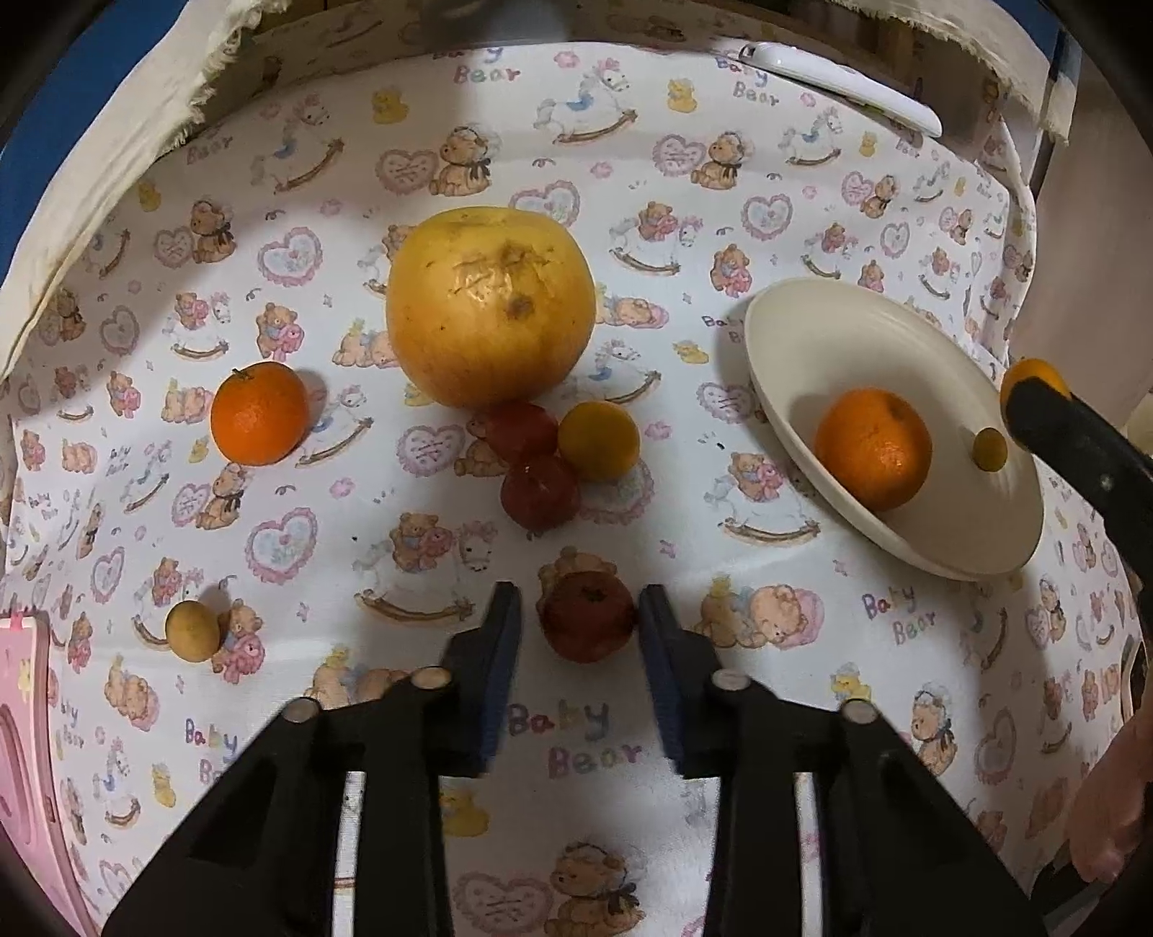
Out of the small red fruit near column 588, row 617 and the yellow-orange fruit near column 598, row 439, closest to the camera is the small red fruit.
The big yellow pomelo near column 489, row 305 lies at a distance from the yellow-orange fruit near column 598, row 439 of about 2.3 inches.
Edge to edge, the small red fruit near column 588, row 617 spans 1.1 inches.
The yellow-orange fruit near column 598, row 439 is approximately 1.1 inches in width.
